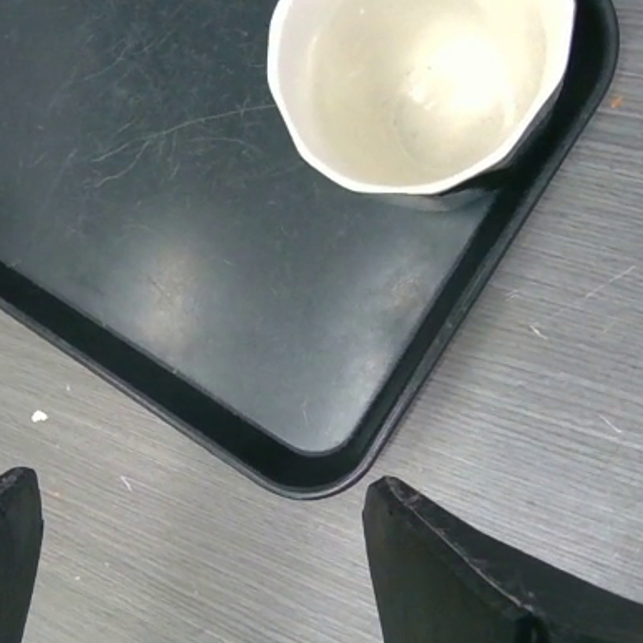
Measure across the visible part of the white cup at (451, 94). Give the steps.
Actual span ≈ 7.9 cm
Edges: (273, 94), (555, 94)
Span in pixels = 555 − 273 = 282 px
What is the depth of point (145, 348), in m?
0.378
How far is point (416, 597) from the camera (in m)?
0.112
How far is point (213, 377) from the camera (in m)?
0.364
